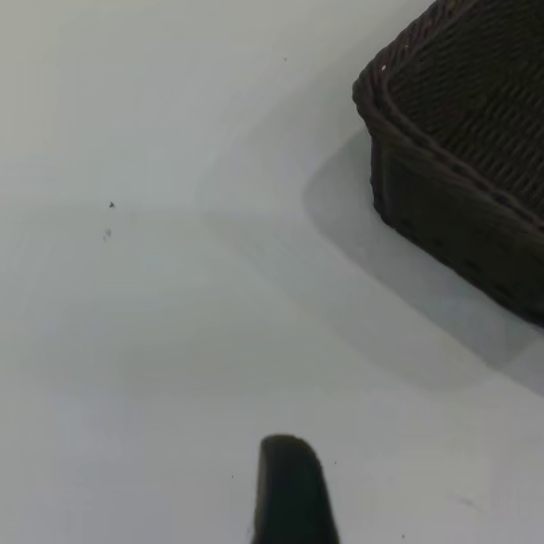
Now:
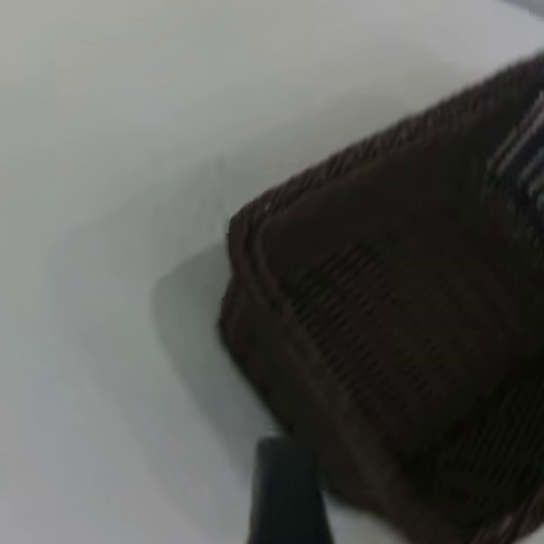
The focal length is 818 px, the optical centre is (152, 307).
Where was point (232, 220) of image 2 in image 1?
[355, 86]
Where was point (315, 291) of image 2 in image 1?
[459, 147]
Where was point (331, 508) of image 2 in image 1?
[539, 332]
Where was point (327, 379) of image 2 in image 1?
[491, 189]
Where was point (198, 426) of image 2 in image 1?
[384, 298]
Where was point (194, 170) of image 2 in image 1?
[309, 83]
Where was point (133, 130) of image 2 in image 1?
[242, 68]
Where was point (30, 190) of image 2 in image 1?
[168, 145]
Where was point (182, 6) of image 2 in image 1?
out of view
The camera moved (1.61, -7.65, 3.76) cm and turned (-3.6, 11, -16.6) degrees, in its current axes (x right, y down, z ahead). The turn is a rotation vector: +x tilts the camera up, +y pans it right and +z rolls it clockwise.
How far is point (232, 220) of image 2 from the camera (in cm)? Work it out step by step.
Match in image 1: (355, 86)
Lens distortion: small
With the camera's turn undone = (355, 86) rotated by (3.6, -11, 16.6) degrees = (258, 84)
Disparity in y = 84 − 220 = -136 px
Pixels from centre = 84 − 307 = -223 px
Depth = (focal length × move down − pixels from centre × move ahead) ÷ disparity = (818 × (-7.65) − (-223) × 3.76) ÷ (-136) = (-6257.7 − (-838.48)) ÷ (-136) = -5419.22 ÷ (-136) = 39.8 cm
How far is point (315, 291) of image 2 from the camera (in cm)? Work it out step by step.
Match in image 1: (459, 147)
Lens distortion: small
With the camera's turn undone = (459, 147) rotated by (3.6, -11, 16.6) degrees = (332, 173)
Disparity in y = 173 − 291 = -118 px
Pixels from centre = 173 − 307 = -134 px
Depth = (focal length × move down − pixels from centre × move ahead) ÷ disparity = (818 × (-7.65) − (-134) × 3.76) ÷ (-118) = (-6257.7 − (-503.84)) ÷ (-118) = -5753.86 ÷ (-118) = 48.8 cm
